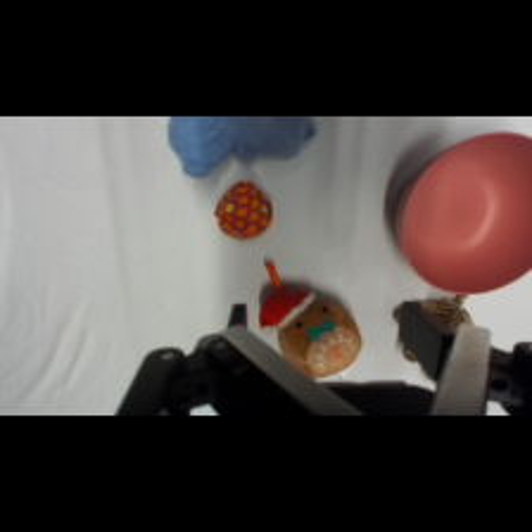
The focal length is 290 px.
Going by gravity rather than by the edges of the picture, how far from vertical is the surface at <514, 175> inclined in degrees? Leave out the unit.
25
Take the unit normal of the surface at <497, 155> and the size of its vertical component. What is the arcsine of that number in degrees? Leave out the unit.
21
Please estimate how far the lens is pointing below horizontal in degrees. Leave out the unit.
74
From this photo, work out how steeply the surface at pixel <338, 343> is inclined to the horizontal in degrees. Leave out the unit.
22
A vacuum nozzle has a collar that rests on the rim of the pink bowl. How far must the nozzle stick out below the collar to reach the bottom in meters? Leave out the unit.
0.05
